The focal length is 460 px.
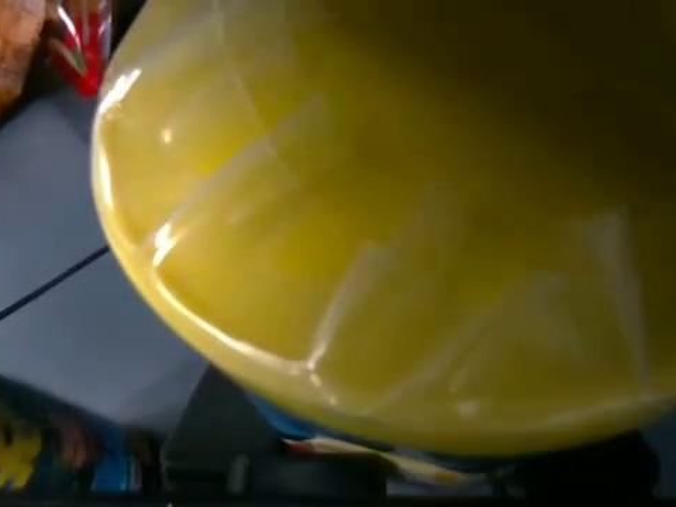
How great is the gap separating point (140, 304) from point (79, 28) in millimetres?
251

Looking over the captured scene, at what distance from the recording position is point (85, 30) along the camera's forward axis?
390mm

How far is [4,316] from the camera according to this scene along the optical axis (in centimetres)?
31.1

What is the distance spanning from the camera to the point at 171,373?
0.28 metres

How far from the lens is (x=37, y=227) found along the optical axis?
344 millimetres

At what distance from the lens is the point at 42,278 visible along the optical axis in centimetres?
32.0

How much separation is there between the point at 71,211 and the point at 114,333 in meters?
0.12

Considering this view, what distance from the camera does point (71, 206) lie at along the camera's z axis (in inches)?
13.97

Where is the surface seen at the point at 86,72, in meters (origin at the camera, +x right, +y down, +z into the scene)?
(-0.220, -0.159, 0.408)

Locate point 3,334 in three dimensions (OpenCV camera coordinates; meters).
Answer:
(-0.213, 0.052, 0.297)

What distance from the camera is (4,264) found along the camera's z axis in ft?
1.07

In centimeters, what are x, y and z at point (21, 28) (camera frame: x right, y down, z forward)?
(-24.9, -17.7, 36.7)

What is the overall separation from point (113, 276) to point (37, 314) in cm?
5.1

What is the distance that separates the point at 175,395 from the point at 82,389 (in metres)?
0.06

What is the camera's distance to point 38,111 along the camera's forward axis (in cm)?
41.4

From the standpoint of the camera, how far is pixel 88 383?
0.912ft
